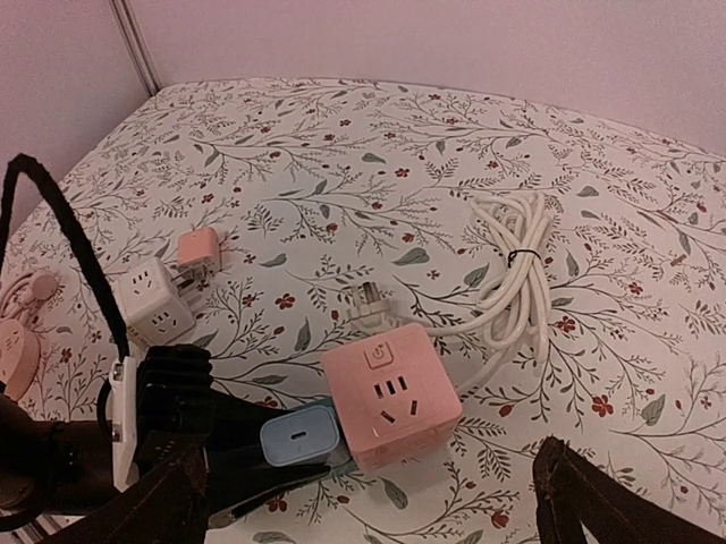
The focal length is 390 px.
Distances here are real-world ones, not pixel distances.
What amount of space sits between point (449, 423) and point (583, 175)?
363 mm

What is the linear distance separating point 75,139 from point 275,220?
22.16 inches

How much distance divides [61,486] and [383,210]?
358 mm

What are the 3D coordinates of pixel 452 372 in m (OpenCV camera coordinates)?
(0.066, 0.078, 0.281)

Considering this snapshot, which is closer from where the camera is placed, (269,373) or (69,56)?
(269,373)

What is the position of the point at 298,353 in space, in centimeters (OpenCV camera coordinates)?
(-5.3, 6.7, 30.5)

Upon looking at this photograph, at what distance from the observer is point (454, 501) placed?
222mm

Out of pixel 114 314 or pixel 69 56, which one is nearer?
pixel 114 314

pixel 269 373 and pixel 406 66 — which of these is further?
pixel 406 66

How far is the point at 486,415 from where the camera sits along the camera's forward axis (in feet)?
0.84

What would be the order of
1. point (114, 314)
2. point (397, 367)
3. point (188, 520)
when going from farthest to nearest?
point (397, 367), point (114, 314), point (188, 520)

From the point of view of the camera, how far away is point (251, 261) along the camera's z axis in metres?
0.37

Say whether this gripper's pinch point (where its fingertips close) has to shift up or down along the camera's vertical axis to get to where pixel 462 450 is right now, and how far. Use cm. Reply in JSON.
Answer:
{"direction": "down", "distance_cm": 7.3}

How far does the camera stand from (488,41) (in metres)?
0.47

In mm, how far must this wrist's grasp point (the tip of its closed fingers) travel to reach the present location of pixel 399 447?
105

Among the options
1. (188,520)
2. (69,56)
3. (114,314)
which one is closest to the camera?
(188,520)

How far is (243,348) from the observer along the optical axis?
12.25 inches

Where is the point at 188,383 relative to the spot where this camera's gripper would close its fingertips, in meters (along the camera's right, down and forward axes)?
(-0.061, -0.014, 0.026)

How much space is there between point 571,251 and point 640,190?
159 millimetres

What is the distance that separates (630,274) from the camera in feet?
1.02

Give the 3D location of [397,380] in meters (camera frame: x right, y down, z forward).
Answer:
(0.017, 0.057, 0.192)

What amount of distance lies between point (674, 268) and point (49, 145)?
0.98 metres

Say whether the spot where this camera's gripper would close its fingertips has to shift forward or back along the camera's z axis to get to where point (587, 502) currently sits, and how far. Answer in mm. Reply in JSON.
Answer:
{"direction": "back", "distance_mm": 29}

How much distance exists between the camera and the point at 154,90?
0.74 meters

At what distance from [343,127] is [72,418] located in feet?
1.56

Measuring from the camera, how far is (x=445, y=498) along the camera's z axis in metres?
0.22

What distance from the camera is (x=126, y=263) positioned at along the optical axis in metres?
0.39
